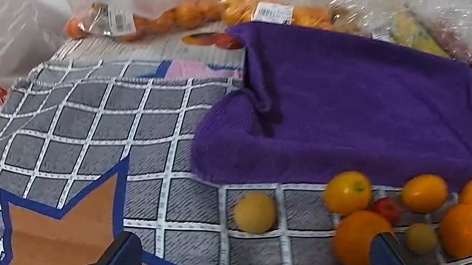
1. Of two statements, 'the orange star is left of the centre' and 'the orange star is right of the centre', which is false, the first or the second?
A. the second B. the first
A.
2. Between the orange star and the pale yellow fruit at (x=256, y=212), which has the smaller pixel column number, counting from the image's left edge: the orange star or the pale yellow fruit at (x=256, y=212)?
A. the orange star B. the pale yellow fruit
A.
